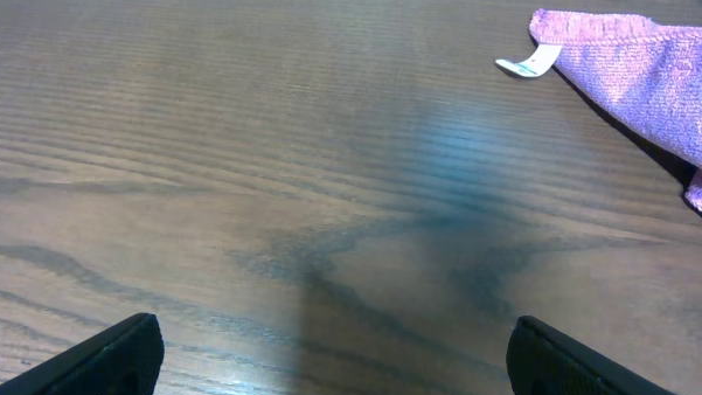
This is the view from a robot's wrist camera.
As viewed by the camera, the white tag seen at (532, 67) sits, relative to the gripper fingers, on the right.
Gripper direction (vertical, image) to get closer to the purple cloth seen at (630, 59): up.
In image coordinates, the purple cloth seen at (630, 59) lies on the following side of the gripper: right.
